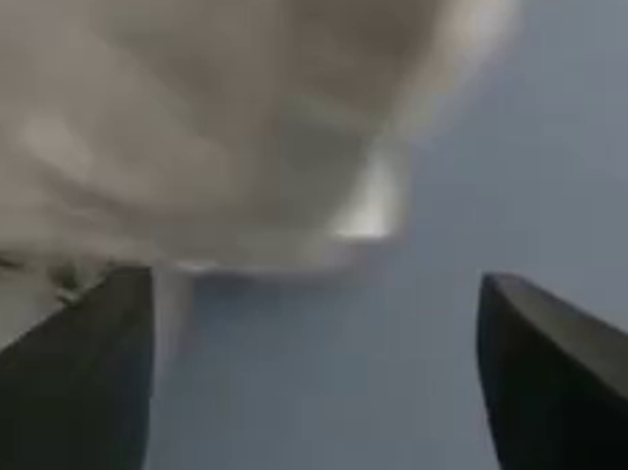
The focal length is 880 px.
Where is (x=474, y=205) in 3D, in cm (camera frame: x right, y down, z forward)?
(4.2, -0.8, 24.0)

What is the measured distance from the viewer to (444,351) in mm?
212

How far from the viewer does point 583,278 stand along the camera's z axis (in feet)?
0.801

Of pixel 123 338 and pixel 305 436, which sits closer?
pixel 123 338

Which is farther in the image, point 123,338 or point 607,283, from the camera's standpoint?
point 607,283

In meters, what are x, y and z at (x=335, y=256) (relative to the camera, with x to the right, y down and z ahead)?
(0.005, 0.005, 0.210)

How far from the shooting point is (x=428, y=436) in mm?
199

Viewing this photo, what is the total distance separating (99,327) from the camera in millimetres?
84

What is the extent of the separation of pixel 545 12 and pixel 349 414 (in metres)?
0.171

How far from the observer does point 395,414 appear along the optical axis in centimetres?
19.8

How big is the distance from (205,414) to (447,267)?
0.253 ft

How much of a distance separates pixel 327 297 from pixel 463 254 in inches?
1.71

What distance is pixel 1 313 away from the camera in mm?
167

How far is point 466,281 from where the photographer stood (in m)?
0.226

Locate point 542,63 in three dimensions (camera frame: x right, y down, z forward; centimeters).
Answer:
(7.2, -5.5, 28.4)

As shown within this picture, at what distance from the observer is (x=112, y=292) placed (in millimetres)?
94

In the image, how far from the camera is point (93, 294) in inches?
3.67

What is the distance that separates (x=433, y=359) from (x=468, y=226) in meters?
0.042
